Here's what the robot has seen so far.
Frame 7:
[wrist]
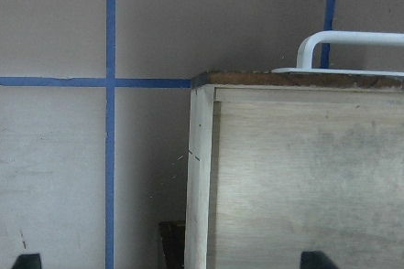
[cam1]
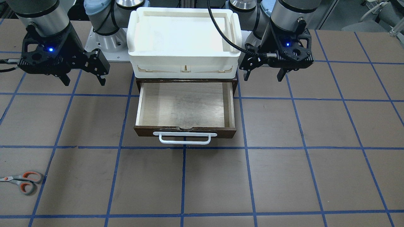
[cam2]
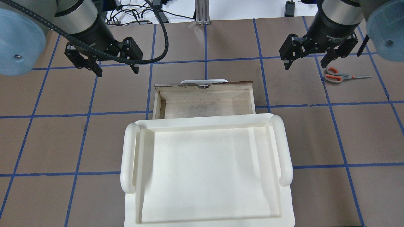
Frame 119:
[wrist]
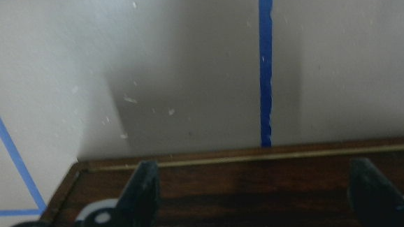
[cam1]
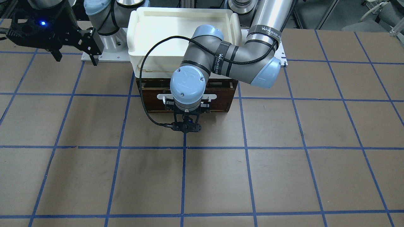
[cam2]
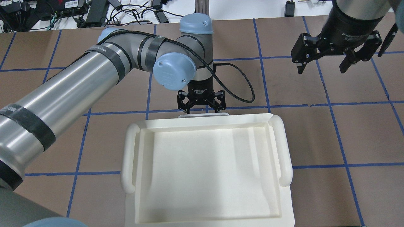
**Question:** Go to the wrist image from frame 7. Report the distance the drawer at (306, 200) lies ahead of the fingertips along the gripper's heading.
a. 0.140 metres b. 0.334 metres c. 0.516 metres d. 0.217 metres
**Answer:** d

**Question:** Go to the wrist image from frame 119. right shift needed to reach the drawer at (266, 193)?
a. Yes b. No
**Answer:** a

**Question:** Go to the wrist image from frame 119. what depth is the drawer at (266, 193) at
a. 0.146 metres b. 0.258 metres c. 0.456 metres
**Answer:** b

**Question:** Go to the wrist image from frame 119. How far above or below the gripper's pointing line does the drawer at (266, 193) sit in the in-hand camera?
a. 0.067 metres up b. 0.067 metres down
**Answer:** b

